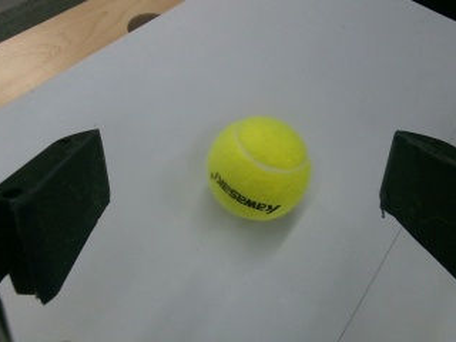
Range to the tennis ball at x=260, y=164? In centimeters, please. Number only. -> 17
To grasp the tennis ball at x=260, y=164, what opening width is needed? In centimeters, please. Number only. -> 6
